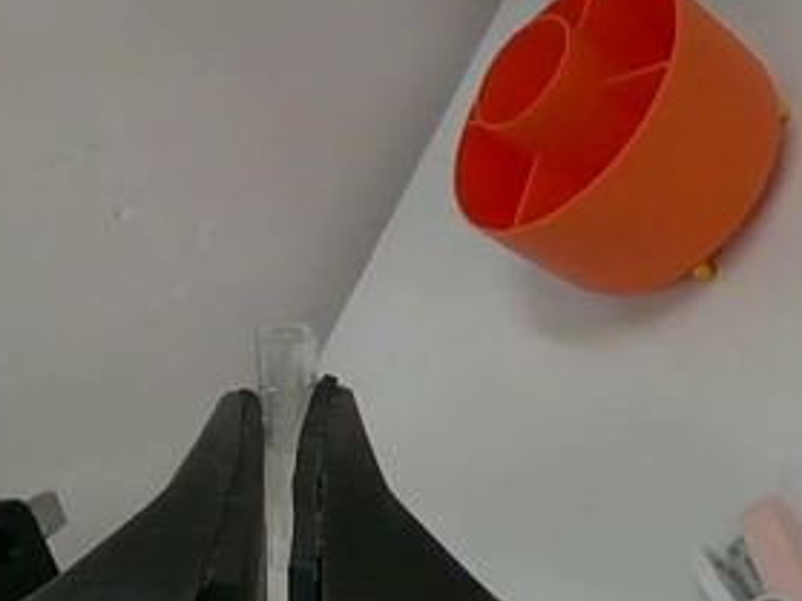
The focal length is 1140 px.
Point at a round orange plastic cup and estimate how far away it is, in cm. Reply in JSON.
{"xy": [628, 122], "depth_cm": 52.6}
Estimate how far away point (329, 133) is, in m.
0.848
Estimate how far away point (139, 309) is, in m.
0.812
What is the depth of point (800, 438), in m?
0.461
